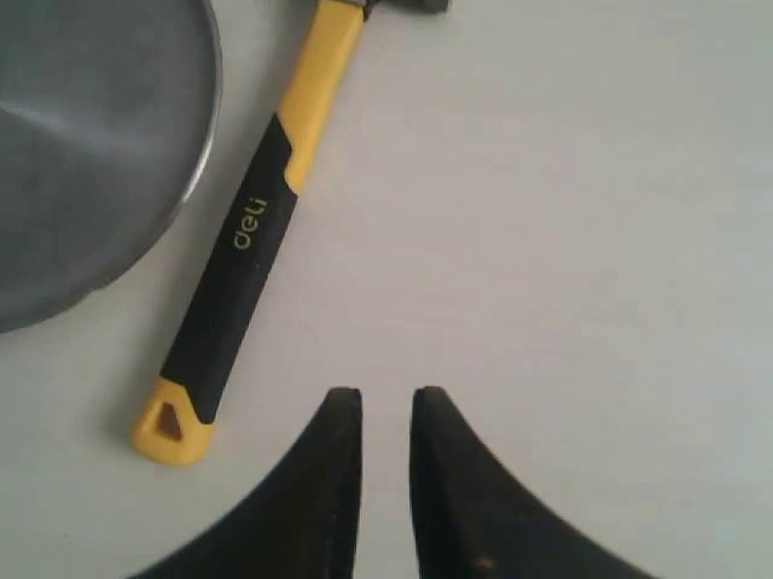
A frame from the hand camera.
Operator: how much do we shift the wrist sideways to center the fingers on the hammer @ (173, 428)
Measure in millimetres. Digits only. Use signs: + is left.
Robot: 98
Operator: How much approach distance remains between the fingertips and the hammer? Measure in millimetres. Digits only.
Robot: 137
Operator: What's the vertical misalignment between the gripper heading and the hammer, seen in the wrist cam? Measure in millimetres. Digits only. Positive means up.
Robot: -98
